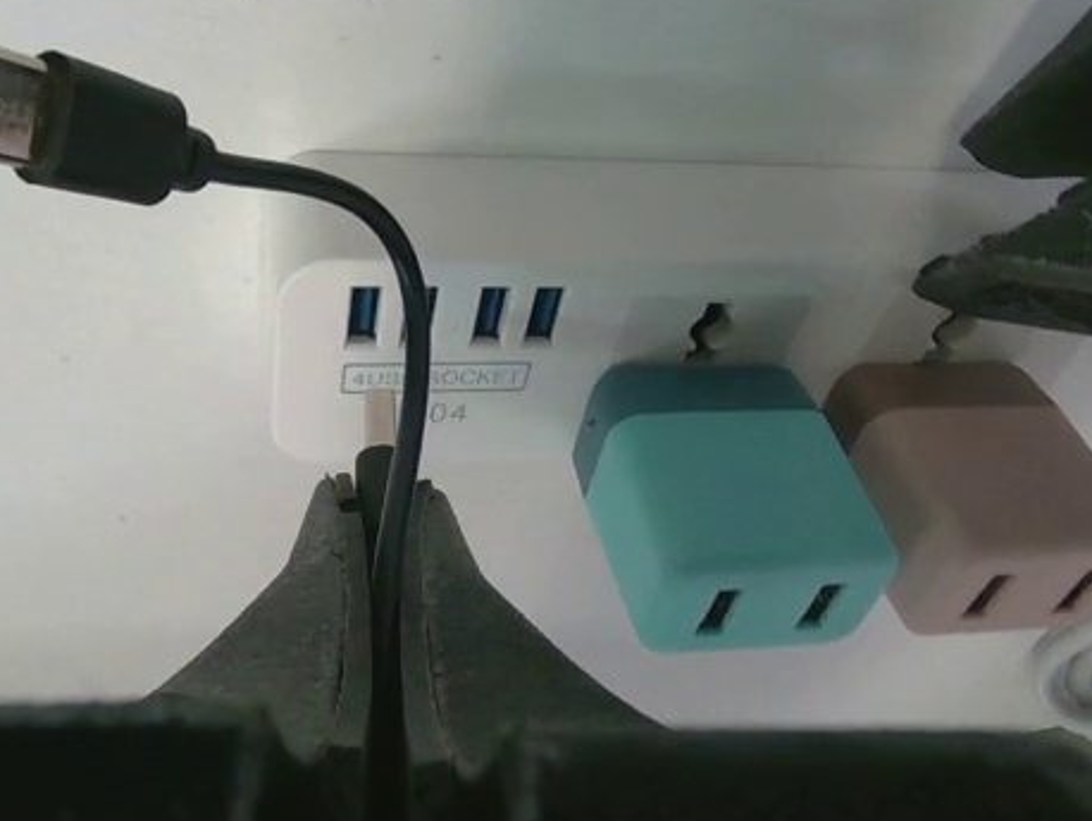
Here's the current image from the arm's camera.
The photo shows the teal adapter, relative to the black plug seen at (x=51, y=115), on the right.
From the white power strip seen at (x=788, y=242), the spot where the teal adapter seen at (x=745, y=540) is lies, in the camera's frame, 1 cm left, 5 cm down and 2 cm back.
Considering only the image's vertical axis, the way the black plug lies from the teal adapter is up.
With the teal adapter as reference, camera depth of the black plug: closer.
